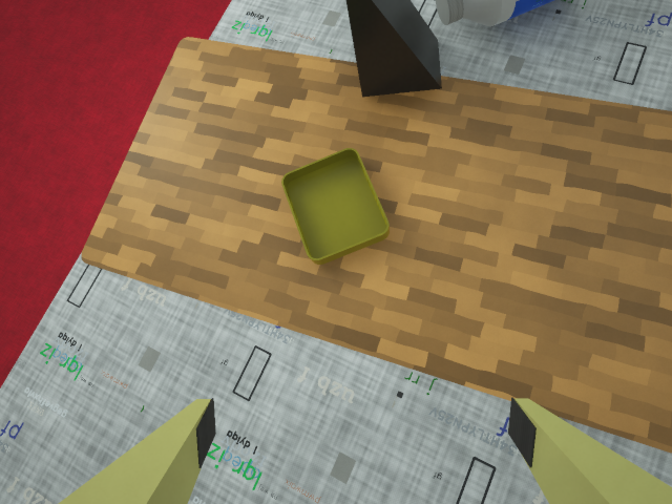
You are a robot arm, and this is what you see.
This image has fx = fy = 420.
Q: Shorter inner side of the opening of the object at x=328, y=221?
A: 6.9 centimeters
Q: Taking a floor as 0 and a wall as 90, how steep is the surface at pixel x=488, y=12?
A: 88°
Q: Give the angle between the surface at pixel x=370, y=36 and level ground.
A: 90°
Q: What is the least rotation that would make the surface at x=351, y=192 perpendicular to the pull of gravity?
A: 0°
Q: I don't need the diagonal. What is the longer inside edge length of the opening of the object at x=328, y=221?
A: 8.3 centimeters
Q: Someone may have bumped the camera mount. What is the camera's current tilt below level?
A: 72°
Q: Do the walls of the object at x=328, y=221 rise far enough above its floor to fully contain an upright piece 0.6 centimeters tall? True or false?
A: true
